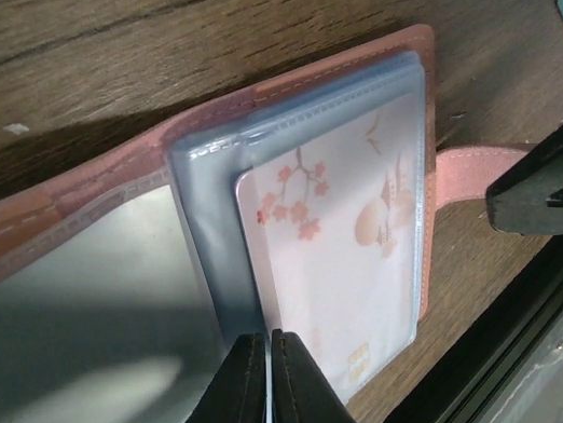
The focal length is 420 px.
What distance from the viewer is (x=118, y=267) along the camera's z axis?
0.221 feet

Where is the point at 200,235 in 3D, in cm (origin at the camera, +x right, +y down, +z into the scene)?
(-1.5, 0.4, 7.6)

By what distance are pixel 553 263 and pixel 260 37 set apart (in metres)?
0.282

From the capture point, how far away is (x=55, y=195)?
6.0cm

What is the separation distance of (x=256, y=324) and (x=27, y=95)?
0.199 feet

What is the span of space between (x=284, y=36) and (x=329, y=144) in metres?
0.024

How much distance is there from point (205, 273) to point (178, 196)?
0.055ft

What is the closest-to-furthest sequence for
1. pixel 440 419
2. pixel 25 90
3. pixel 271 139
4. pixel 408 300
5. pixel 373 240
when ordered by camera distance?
1. pixel 25 90
2. pixel 271 139
3. pixel 373 240
4. pixel 408 300
5. pixel 440 419

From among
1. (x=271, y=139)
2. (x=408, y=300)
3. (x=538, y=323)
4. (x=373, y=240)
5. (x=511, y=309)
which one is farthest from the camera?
(x=538, y=323)

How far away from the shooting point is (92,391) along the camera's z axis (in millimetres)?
71

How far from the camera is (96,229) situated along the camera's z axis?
0.064m

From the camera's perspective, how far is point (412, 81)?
4.03 inches

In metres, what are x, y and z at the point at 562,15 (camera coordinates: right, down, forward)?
(0.106, -0.074, 0.161)

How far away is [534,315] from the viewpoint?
284 mm

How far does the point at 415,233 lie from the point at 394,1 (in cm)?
6.3

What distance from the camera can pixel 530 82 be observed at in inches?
6.47

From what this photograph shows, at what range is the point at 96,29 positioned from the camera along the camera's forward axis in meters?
0.063

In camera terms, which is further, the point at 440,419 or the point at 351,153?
the point at 440,419

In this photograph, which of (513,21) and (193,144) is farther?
(513,21)

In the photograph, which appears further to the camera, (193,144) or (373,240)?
(373,240)

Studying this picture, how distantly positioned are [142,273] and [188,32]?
42mm

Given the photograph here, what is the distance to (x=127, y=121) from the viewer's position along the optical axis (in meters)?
0.071

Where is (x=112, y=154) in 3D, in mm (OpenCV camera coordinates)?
(-28, -9, 68)
